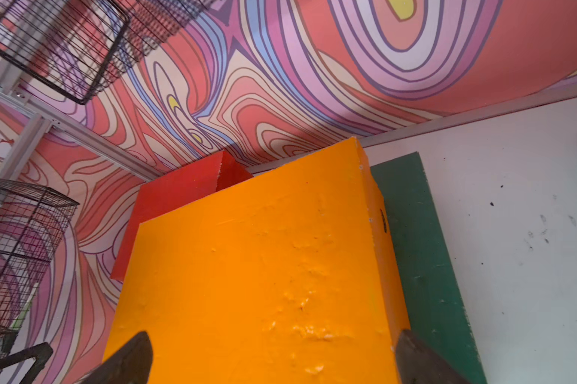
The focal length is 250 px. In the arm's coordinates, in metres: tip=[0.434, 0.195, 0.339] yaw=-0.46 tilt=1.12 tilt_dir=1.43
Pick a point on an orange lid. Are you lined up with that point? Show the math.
Orange lid: at (259, 307)
Where the gripper would land if lowered straight down: (353, 356)
Gap right in the picture ≈ -0.075 m
Gap up in the picture ≈ 0.034 m
Picture right, in the arm's axes = (cos(yaw), sin(yaw)) = (cos(-0.46), sin(-0.46)) = (0.896, -0.444)
Picture up, in the arm's axes = (-sin(yaw), cos(yaw)) = (0.444, 0.896)
Move = gap right × picture right + gap up × picture up = -0.075 × (0.896, -0.444) + 0.034 × (0.444, 0.896) = (-0.052, 0.064) m
New position = tip + move = (0.434, 0.195) + (-0.052, 0.064) = (0.382, 0.259) m
Length of the move = √((-0.052)² + 0.064²) = 0.082 m
Lined up (within 0.02 m)? 0.082 ≥ 0.02, so no
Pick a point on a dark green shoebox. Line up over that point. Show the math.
Dark green shoebox: at (422, 248)
Where the gripper would land if lowered straight down: (353, 356)
Gap right in the picture ≈ 0.053 m
Gap up in the picture ≈ 0.096 m
Picture right, in the arm's axes = (cos(yaw), sin(yaw)) = (cos(-0.46), sin(-0.46)) = (0.896, -0.444)
Picture up, in the arm's axes = (-sin(yaw), cos(yaw)) = (0.444, 0.896)
Move = gap right × picture right + gap up × picture up = 0.053 × (0.896, -0.444) + 0.096 × (0.444, 0.896) = (0.090, 0.062) m
New position = tip + move = (0.434, 0.195) + (0.090, 0.062) = (0.524, 0.257) m
Length of the move = √(0.090² + 0.062²) = 0.109 m
Lined up before the move (within 0.02 m)? 0.109 ≥ 0.02, so no
